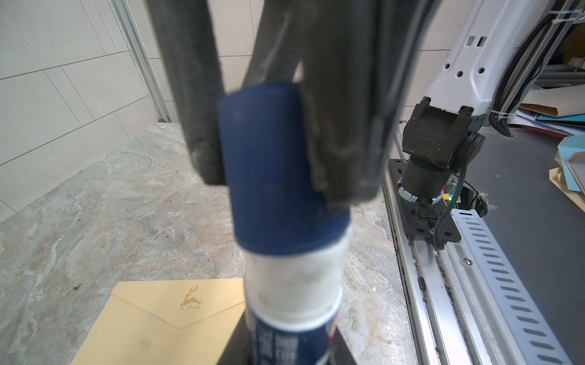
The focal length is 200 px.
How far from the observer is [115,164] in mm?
523

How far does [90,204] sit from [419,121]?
2.002ft

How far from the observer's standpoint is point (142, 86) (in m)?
0.677

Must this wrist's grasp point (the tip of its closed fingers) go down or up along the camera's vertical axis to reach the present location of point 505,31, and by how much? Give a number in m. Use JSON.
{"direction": "up", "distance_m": 0.209}

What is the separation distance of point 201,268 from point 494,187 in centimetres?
52.8

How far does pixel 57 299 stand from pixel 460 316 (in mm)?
515

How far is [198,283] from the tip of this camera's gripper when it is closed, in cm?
22.7

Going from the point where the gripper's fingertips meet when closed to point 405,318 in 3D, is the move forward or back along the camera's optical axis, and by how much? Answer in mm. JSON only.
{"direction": "forward", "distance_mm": 144}

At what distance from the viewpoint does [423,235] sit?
0.304 m

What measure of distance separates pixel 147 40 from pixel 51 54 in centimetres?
23.6

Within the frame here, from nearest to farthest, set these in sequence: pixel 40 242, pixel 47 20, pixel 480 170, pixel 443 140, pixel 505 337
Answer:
pixel 505 337 → pixel 443 140 → pixel 40 242 → pixel 480 170 → pixel 47 20

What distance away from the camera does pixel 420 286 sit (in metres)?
0.265

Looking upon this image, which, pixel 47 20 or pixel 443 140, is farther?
pixel 47 20

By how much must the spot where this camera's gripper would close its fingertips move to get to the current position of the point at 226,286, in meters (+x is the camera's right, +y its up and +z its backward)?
(-0.075, -0.065, -0.180)

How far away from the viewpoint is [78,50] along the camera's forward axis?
50.8 cm

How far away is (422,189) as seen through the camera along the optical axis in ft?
1.106

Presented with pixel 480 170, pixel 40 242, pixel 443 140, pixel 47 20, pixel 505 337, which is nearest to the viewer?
pixel 505 337

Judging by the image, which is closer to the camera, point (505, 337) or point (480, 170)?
point (505, 337)

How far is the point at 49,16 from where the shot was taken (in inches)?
17.81

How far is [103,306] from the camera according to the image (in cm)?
26.7

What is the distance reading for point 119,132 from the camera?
2.052 ft

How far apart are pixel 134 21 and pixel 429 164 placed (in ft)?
2.710

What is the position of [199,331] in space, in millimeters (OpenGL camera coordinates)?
(-96, -149, -237)

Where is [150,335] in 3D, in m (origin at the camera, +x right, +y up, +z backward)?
(-0.153, -0.153, -0.237)

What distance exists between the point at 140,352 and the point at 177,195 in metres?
0.261

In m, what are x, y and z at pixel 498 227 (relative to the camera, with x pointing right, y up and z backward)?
(0.333, -0.047, -0.314)
